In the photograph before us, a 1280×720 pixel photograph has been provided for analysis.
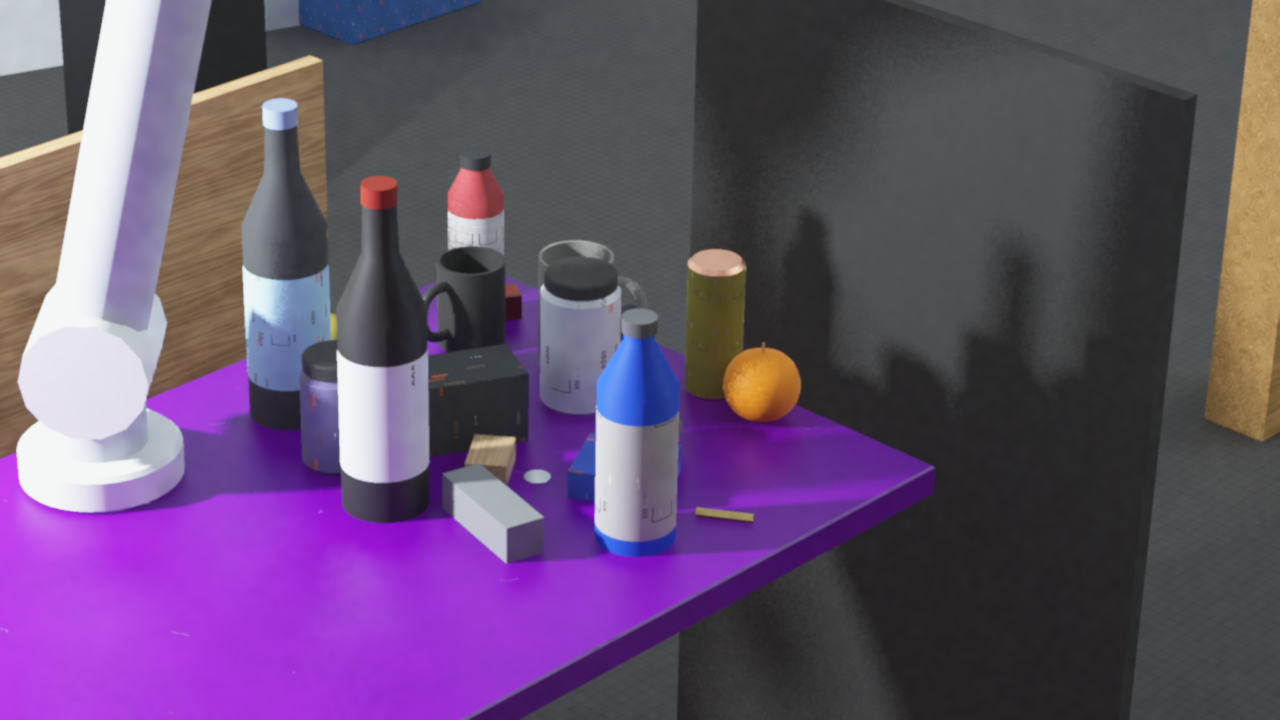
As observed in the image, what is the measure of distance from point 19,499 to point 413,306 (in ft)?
1.30

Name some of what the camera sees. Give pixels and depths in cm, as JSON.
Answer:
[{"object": "coin", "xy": [537, 477], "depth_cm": 270.0}, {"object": "can", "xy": [713, 320], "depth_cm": 279.7}]

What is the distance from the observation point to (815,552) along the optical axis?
2.64 m

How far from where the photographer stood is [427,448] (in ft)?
8.62

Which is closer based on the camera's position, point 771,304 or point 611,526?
point 611,526

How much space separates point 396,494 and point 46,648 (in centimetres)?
33.8

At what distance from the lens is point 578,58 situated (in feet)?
18.24

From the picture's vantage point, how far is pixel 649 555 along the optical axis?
2.59 meters

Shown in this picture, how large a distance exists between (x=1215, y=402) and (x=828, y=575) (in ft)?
3.77

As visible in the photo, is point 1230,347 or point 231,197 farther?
point 1230,347

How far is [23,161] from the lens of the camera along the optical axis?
294.3 centimetres

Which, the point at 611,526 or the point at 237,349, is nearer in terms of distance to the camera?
the point at 611,526

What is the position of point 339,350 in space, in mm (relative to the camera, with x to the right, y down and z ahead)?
(-253, -8, 2579)

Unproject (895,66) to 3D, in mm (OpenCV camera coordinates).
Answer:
(255, -293, 3061)

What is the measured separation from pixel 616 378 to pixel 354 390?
227 mm

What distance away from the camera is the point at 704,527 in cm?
263.2

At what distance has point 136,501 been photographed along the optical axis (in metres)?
2.64

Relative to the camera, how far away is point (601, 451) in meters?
2.56
